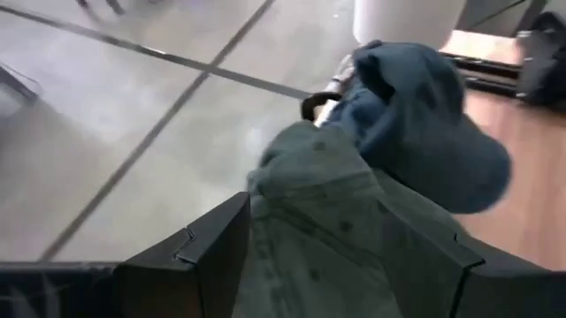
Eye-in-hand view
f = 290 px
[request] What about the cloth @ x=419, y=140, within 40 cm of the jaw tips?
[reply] Yes.
